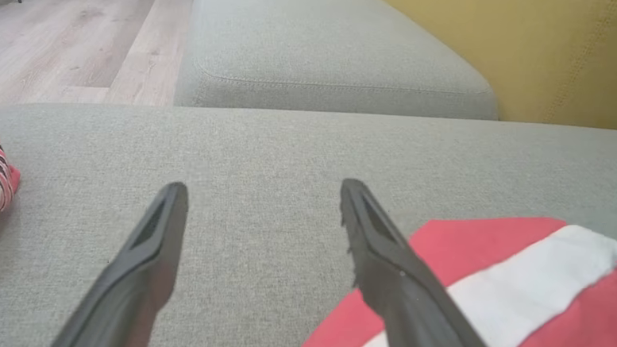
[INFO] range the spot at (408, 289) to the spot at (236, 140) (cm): 31.2
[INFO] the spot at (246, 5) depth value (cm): 83.0
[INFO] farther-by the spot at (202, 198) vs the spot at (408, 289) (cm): 21.5
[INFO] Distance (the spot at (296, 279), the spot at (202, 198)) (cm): 9.8
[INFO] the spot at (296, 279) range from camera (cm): 24.5
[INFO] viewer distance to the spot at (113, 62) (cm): 133.9
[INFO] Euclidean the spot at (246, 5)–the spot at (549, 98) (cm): 61.0
